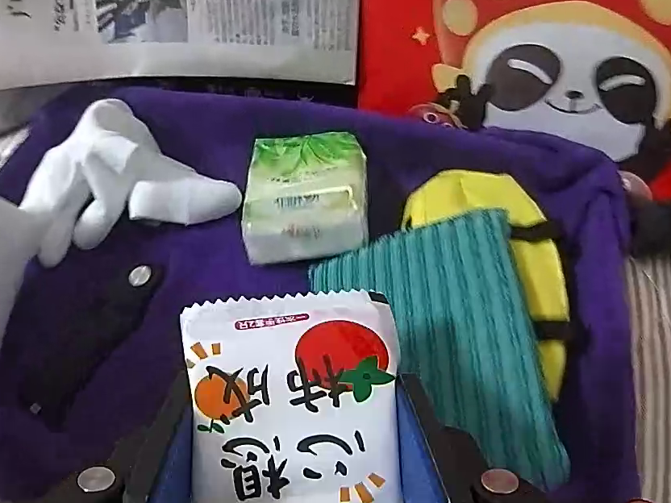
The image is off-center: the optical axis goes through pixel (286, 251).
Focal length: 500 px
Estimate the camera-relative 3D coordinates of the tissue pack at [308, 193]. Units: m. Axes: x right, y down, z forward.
(0.005, -0.031, 0.232)

